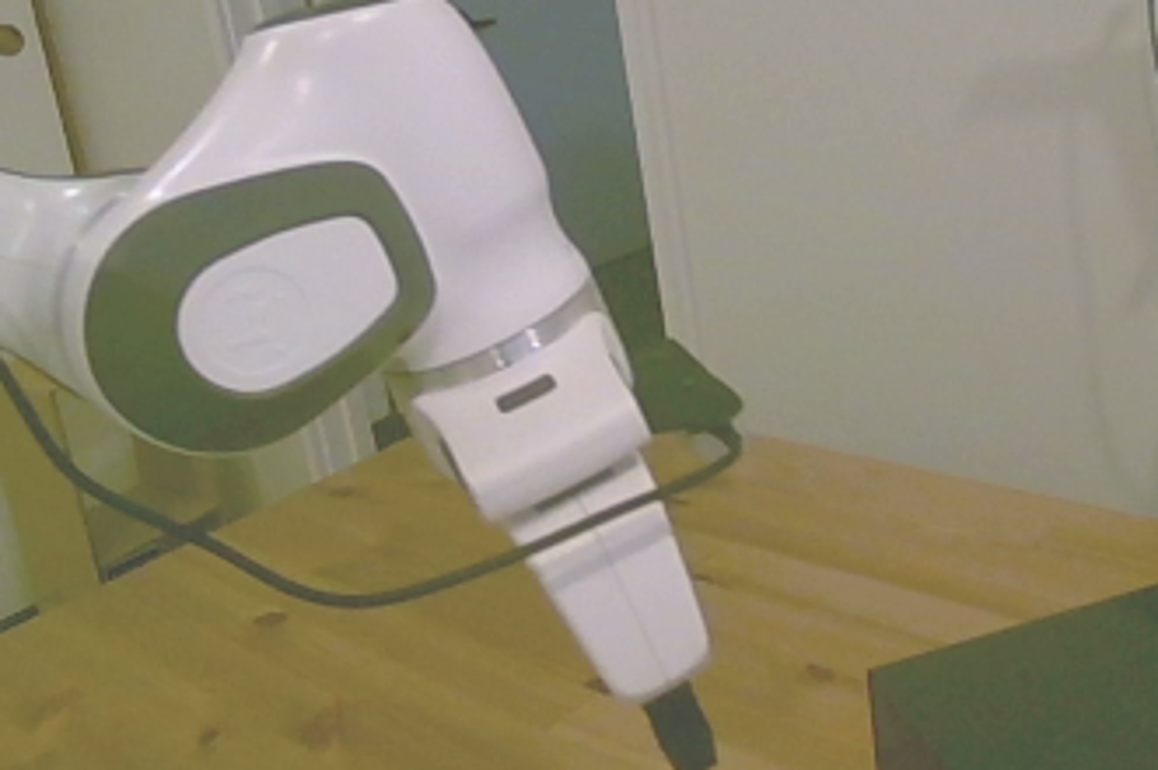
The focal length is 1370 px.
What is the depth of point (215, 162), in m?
0.439
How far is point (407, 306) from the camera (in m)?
0.450
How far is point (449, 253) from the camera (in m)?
0.475
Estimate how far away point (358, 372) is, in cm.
44.9
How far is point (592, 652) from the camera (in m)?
0.454
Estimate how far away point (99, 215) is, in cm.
44.9
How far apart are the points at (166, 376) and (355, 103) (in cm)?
10.7
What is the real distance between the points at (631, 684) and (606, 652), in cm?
1.4
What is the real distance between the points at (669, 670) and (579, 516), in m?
0.061
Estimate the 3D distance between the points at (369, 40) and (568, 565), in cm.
18.7
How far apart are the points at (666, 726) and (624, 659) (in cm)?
12.1
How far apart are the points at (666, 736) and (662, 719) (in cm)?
0.9
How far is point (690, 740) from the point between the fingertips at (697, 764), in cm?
2.1
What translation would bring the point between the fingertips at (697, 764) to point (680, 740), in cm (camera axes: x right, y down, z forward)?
-0.7, -1.6, -1.6
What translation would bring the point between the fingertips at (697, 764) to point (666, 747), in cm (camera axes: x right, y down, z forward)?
-1.3, -1.4, -1.7
